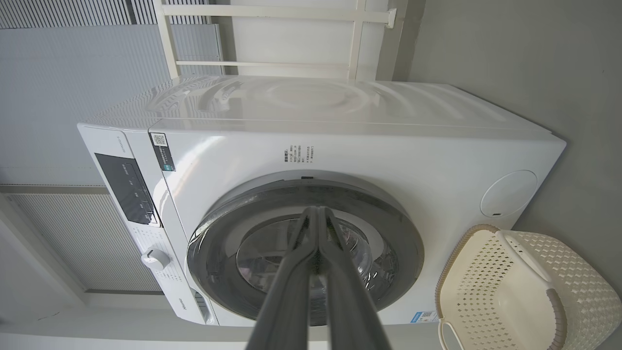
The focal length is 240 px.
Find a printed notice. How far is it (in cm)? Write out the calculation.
Pixel: (299, 154)
Edges: (284, 154), (314, 154)
Apparent span = 314 − 284 = 30 px
Physical span ≈ 4.7 cm
Depth = focal length × physical span / apparent span = 240 × 4.7 / 30 = 37.6 cm
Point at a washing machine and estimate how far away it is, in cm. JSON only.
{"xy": [223, 151], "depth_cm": 36.7}
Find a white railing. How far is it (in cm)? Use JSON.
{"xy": [359, 16], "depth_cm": 96.1}
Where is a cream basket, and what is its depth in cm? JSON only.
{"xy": [526, 299], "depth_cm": 47.7}
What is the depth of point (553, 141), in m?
0.379
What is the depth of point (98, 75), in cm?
98.3
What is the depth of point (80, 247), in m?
1.497
